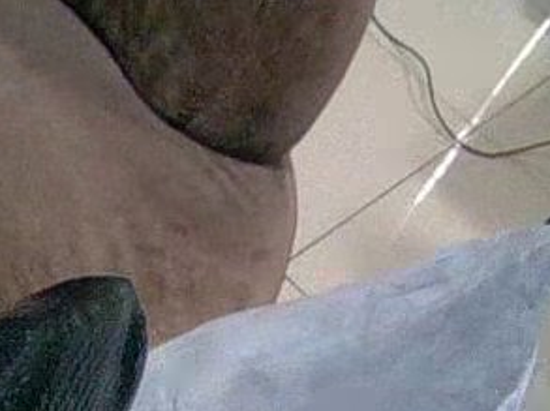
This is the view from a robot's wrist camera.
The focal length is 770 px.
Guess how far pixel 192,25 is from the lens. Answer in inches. 20.9
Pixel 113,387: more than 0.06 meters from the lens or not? yes
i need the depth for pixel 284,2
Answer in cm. 49.8
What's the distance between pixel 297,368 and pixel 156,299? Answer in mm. 184
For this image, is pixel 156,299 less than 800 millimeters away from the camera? yes
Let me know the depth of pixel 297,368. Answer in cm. 31.8
